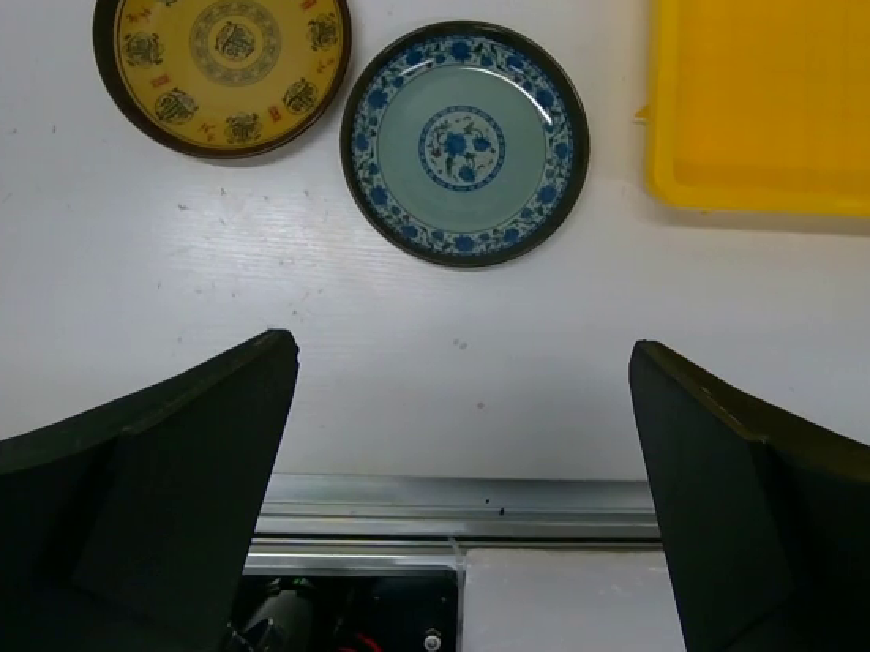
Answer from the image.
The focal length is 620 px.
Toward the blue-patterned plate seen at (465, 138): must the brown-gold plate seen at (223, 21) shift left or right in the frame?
right
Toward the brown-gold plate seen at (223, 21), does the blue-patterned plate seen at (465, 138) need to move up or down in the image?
up
